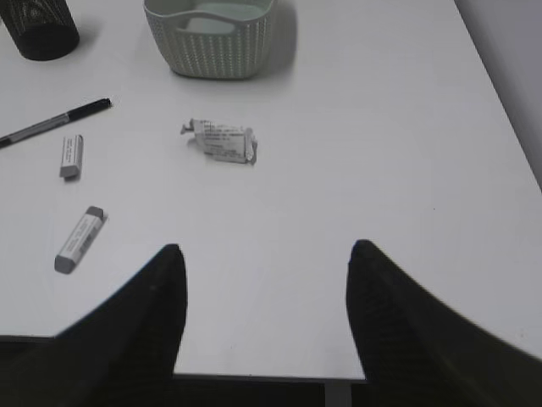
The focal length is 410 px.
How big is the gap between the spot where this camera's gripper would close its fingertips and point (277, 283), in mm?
248

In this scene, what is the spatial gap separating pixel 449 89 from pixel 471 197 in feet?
0.55

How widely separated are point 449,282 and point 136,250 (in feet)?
0.92

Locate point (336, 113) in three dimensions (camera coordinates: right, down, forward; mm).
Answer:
(76, -88, 494)

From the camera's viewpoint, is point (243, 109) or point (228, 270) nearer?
point (228, 270)

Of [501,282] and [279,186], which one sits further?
[279,186]

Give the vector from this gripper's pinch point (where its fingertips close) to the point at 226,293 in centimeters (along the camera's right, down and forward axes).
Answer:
(-3.9, 6.5, 23.5)

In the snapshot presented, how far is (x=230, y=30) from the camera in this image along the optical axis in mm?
474

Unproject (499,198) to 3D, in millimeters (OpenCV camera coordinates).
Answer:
(226, 11, 419)

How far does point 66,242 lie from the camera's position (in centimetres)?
37.3

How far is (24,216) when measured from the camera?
40.0 centimetres

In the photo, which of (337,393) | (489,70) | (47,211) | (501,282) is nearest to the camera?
(337,393)

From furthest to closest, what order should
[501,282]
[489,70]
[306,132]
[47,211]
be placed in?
[489,70], [306,132], [47,211], [501,282]

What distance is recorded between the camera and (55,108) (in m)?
0.49

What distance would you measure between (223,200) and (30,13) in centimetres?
33.8

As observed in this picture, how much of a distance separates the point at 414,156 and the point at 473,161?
6.2 centimetres

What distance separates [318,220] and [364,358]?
29.5 centimetres

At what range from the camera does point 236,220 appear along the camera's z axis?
1.312 feet

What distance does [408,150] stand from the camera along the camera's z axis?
45.8 cm

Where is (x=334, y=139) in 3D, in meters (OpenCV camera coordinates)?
(0.069, -0.054, 0.467)

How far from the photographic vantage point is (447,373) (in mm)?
63

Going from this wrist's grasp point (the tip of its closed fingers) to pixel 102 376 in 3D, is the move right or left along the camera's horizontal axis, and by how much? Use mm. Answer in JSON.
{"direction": "left", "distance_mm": 25}

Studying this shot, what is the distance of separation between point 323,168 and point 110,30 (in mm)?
372

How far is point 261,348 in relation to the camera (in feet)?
1.08

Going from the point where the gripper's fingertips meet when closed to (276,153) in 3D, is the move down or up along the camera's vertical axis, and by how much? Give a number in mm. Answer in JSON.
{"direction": "up", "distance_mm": 62}

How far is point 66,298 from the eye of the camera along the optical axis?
0.35m

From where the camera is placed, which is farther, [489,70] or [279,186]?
[489,70]
